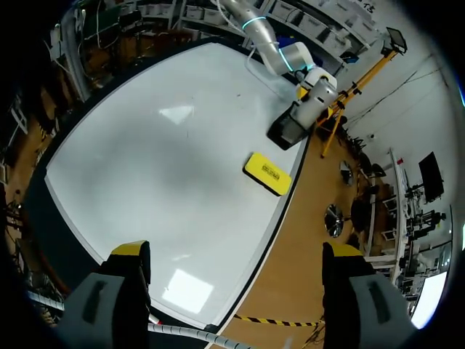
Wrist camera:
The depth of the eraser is 13 in.
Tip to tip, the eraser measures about 4 in.
